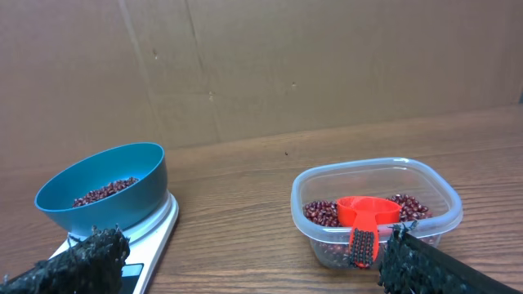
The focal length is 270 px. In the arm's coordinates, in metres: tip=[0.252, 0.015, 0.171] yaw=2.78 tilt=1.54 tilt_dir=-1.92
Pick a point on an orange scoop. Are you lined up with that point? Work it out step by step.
Orange scoop: at (365, 211)
Spot straight below the gripper: below the image
Offset right in the image ≈ 0.082 m
Offset up in the image ≈ 0.126 m
Image right, in the arm's axes = (cos(yaw), sin(yaw)) = (cos(2.78), sin(2.78)) = (-0.935, 0.354)
Image up, in the arm's axes = (-sin(yaw), cos(yaw)) = (-0.354, -0.935)
Move = offset right × image right + offset up × image up = 0.082 × (-0.935, 0.354) + 0.126 × (-0.354, -0.935) = (-0.121, -0.089) m
Target = tip + move = (0.252, 0.015) + (-0.121, -0.089) = (0.131, -0.074) m
Length of the move = √((-0.121)² + (-0.089)²) = 0.150 m
Lined up (within 0.02 m)? 0.150 ≥ 0.02, so no
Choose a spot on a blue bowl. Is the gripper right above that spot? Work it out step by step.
Blue bowl: at (135, 159)
Spot straight below the gripper: below the image
Offset right in the image ≈ -0.232 m
Offset up in the image ≈ 0.313 m
Image right, in the arm's axes = (cos(yaw), sin(yaw)) = (cos(2.78), sin(2.78)) = (-0.935, 0.354)
Image up, in the arm's axes = (-sin(yaw), cos(yaw)) = (-0.354, -0.935)
Move = offset right × image right + offset up × image up = -0.232 × (-0.935, 0.354) + 0.313 × (-0.354, -0.935) = (0.106, -0.375) m
Target = tip + move = (0.252, 0.015) + (0.106, -0.375) = (0.358, -0.360) m
Length of the move = √(0.106² + (-0.375)²) = 0.390 m
Lined up (within 0.02 m)? 0.390 ≥ 0.02, so no
